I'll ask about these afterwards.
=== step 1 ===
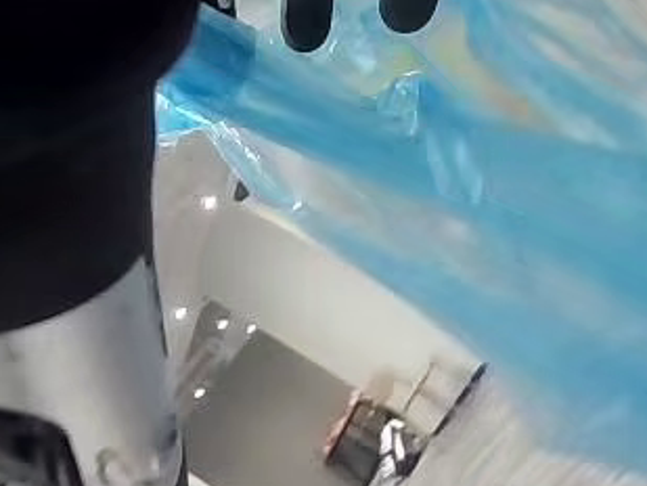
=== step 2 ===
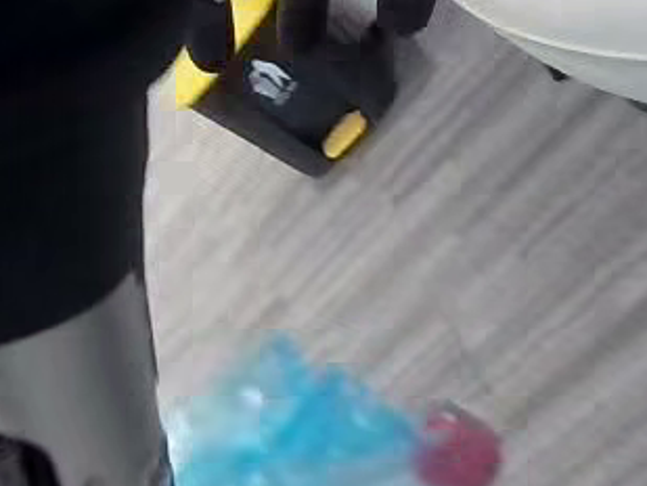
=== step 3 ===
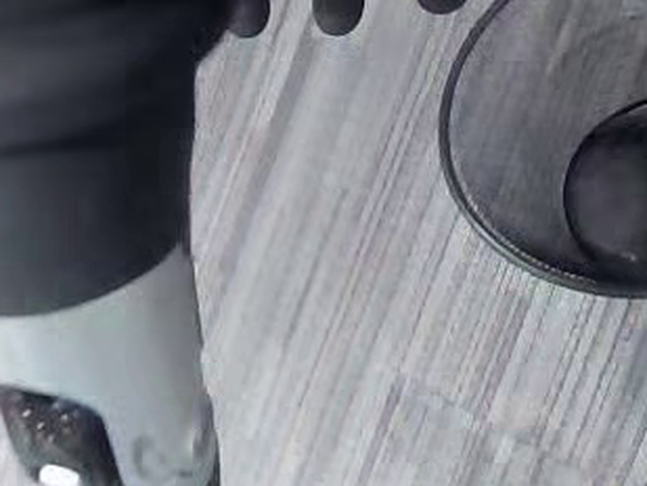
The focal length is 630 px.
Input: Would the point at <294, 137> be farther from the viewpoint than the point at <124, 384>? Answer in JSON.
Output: {"result": true}
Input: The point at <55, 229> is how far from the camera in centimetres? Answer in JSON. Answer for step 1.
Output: {"result_cm": 6.3}
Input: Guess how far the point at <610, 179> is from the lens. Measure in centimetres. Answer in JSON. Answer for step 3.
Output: {"result_cm": 55.6}
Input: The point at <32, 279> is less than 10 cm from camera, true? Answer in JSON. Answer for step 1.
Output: {"result": true}
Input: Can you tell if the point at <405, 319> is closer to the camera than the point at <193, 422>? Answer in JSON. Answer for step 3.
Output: {"result": false}
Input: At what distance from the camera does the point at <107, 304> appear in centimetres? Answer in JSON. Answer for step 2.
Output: {"result_cm": 7.4}
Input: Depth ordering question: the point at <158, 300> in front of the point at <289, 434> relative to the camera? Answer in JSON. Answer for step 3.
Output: {"result": true}
